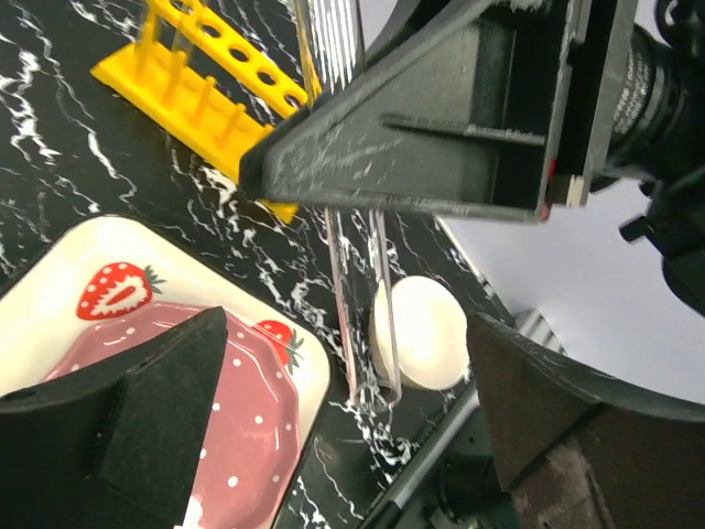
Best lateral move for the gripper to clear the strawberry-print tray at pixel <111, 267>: right.
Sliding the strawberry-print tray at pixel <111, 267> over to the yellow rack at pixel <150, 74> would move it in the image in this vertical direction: up.
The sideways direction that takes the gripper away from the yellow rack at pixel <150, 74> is right.
